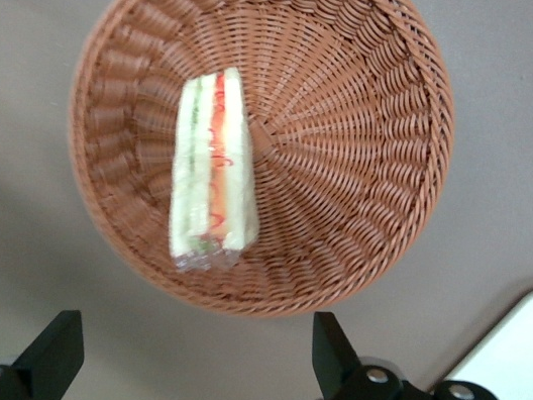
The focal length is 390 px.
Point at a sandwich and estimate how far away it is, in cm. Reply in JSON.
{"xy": [212, 173], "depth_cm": 26.7}
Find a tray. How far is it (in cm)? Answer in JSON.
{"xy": [519, 359], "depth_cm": 37.3}
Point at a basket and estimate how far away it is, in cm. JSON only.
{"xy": [348, 147], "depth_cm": 32.8}
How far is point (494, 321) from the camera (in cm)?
36.7
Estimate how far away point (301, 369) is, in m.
0.409
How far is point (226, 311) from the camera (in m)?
0.339
